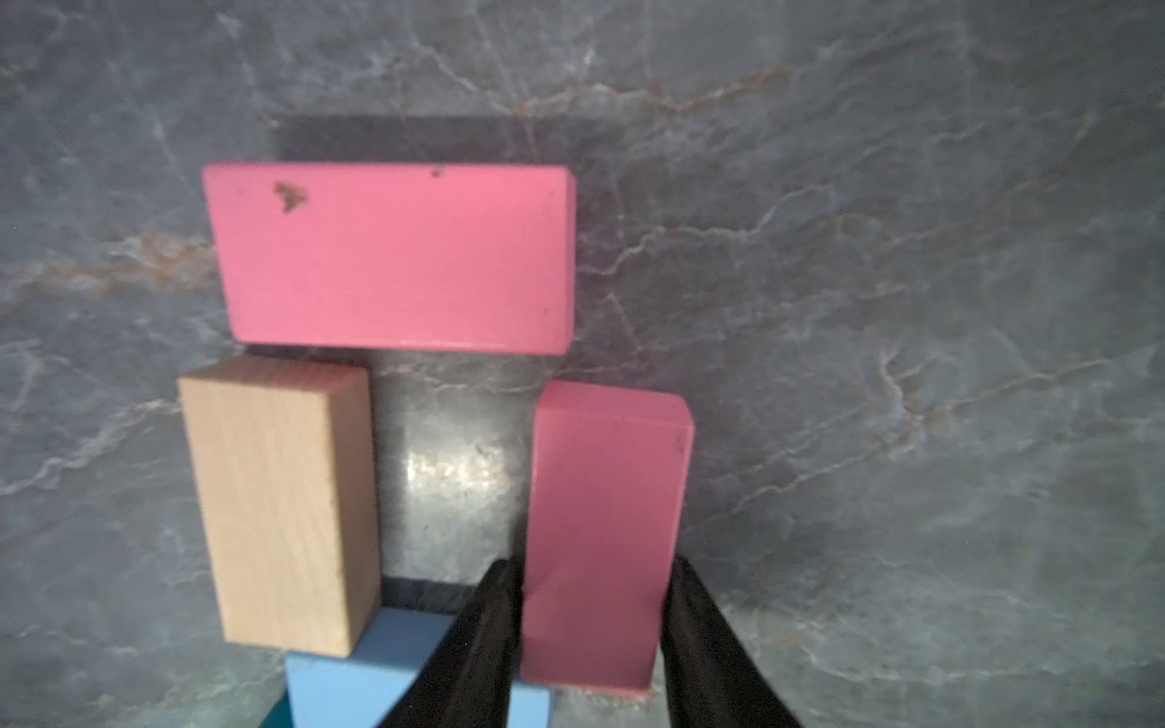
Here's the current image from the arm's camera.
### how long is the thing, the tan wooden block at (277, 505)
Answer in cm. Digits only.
6.1

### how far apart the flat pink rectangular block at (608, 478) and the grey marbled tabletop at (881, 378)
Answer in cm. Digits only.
5.9

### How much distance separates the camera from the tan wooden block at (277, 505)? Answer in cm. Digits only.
8.2

